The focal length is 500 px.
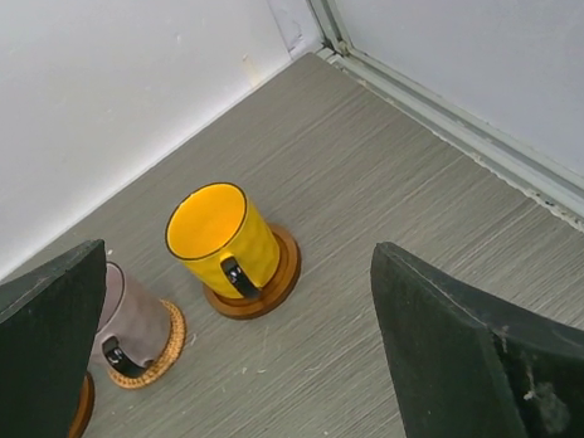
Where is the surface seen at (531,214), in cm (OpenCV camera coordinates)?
(20.1, -0.4, 43.7)

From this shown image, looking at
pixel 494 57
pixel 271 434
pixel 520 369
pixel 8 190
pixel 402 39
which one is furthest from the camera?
pixel 8 190

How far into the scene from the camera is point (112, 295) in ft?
1.522

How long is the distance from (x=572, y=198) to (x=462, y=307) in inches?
15.30

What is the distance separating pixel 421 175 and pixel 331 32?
329mm

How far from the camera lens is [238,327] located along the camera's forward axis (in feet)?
1.591

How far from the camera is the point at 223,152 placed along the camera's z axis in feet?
2.168

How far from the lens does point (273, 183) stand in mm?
585

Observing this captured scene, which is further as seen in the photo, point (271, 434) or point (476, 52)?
point (476, 52)

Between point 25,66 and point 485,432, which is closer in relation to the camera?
point 485,432

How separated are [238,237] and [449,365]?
0.339 m

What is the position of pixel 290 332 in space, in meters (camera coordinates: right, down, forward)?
(-0.003, 0.104, 0.460)

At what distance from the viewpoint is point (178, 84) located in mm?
691

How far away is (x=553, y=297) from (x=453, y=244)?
0.087 meters

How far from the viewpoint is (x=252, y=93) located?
0.726 metres

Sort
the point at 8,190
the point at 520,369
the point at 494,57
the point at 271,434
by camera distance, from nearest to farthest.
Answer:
the point at 520,369
the point at 271,434
the point at 494,57
the point at 8,190

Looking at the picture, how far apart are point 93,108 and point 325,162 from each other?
1.094 feet

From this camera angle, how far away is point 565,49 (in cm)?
37.5

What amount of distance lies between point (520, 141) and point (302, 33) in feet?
1.260

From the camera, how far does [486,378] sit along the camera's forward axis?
84mm

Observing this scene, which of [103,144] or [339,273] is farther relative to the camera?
[103,144]

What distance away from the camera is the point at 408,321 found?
121 millimetres

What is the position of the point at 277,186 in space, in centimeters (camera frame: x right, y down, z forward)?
(-1.8, -3.8, 58.0)
